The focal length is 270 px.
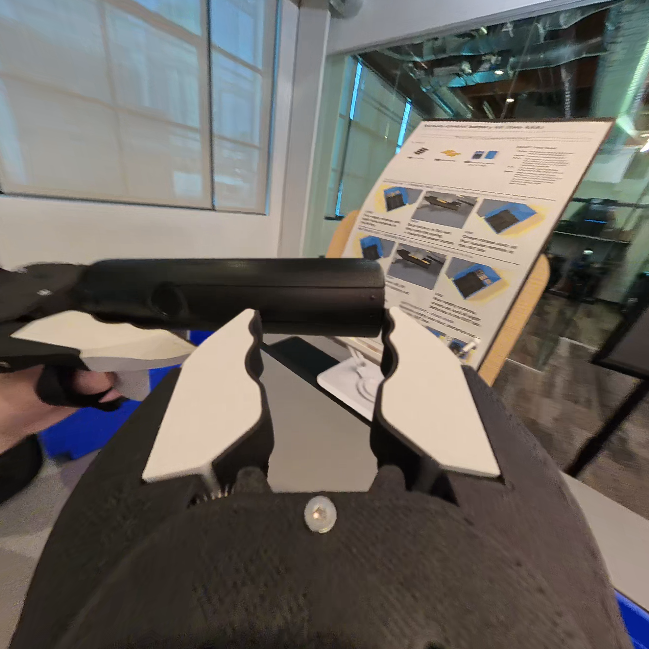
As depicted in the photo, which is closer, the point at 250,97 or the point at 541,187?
the point at 541,187

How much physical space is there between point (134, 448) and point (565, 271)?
610.0 centimetres

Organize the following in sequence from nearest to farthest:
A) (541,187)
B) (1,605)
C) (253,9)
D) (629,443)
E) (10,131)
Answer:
(1,605)
(541,187)
(629,443)
(10,131)
(253,9)

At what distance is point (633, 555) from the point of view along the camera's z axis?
354mm

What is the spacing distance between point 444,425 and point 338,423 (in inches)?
17.12

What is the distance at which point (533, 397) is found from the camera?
1.974 m

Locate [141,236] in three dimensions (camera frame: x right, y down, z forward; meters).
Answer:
(-1.684, -0.812, 2.500)

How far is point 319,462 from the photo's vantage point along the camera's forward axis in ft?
1.331

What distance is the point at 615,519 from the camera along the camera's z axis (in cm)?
39.6

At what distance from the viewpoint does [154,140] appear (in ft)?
7.816

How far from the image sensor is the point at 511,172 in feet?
1.293

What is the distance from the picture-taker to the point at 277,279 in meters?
0.140

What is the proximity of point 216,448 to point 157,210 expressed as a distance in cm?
309.1

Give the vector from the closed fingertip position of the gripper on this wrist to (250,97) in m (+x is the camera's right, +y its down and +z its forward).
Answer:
(-0.769, -2.362, 2.696)

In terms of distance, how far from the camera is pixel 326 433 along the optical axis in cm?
45.5

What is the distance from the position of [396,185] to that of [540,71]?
198.17 inches

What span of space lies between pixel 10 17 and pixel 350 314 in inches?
120.47

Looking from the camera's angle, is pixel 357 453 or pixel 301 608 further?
pixel 357 453

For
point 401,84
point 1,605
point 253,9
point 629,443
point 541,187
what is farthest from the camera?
point 401,84

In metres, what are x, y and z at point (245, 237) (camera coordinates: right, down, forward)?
(-0.958, -1.061, 3.320)

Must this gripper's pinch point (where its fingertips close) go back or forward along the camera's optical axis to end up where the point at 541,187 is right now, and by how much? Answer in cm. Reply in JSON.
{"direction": "forward", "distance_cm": 22.2}

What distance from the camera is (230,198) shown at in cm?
308.1

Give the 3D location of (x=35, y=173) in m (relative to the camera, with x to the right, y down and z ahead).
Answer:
(-2.064, -1.077, 1.943)

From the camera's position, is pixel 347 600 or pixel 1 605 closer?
pixel 347 600

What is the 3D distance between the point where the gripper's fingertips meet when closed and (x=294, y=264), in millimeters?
30

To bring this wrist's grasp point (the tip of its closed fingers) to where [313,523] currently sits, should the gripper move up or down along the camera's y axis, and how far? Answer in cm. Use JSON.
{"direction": "down", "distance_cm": 4.4}

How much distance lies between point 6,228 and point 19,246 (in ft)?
0.428
